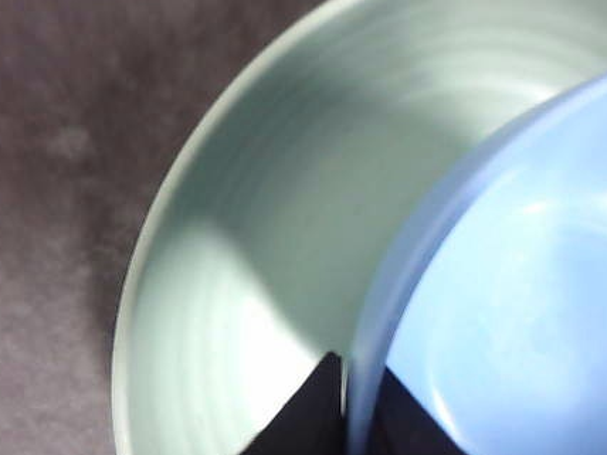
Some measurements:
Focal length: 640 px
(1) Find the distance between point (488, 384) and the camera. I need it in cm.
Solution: 15.9 centimeters
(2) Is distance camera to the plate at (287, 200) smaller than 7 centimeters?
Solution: Nope
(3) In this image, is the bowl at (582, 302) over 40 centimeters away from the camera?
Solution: Nope
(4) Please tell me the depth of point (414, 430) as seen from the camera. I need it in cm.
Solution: 9.0 centimeters
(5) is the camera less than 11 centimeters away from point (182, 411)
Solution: Nope
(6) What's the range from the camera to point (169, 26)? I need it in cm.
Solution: 15.3 centimeters
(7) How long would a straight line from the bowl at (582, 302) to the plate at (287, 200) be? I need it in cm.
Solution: 7.9 centimeters
